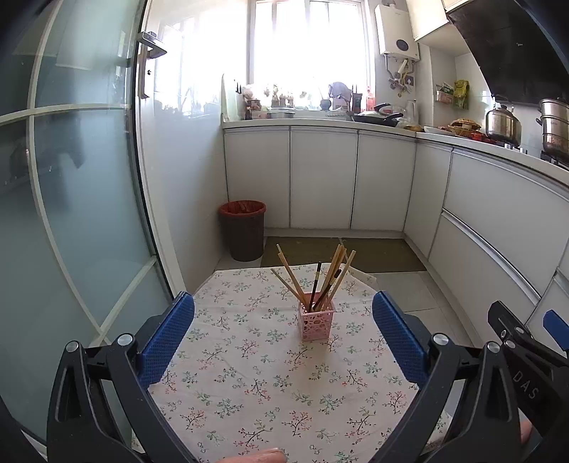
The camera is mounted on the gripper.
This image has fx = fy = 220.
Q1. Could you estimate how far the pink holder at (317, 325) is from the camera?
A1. 46.6 centimeters

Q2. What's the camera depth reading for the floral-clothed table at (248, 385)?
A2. 37.6 centimeters

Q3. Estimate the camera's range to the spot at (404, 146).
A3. 115.1 centimeters

